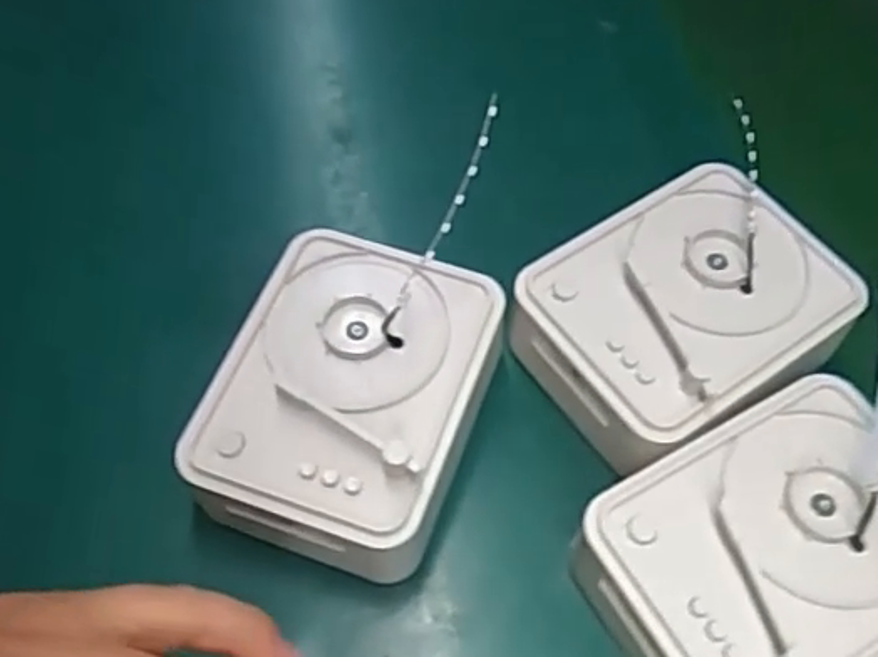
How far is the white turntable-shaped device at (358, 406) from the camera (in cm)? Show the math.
Edge pixels: (399, 249), (286, 550)
Real size: about 13.2 cm
Size in the image = sqrt((399 - 286)^2 + (550 - 249)^2) = 322 px
Focal length: about 930 px
Depth = focal length * real size / size in the image = 930 * 13.2 / 322 = 38.1 cm
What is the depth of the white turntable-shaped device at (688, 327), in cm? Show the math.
Edge pixels: (545, 391), (813, 234)
Real size: about 13.3 cm
Size in the image = sqrt((813 - 545)^2 + (391 - 234)^2) = 311 px
Depth = focal length * real size / size in the image = 930 * 13.3 / 311 = 39.8 cm
